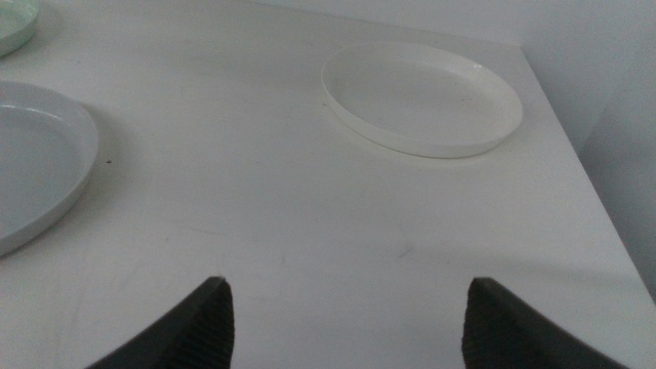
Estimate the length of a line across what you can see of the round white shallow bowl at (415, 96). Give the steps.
Physical size ≈ 18.0 cm
Edge pixels: (322, 80), (521, 120)
Size in pixels = √((521 - 322)² + (120 - 80)²) = 203 px
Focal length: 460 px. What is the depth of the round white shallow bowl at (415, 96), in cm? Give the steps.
Depth = focal length · physical size / size in pixels = 460 · 18.0 / 203 = 40.8 cm
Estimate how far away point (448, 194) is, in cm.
33.8
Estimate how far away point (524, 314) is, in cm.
9.5
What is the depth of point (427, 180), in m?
0.347
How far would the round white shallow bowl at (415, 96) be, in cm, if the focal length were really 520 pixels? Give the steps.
Depth = focal length · physical size / size in pixels = 520 · 18.0 / 203 = 46.1 cm
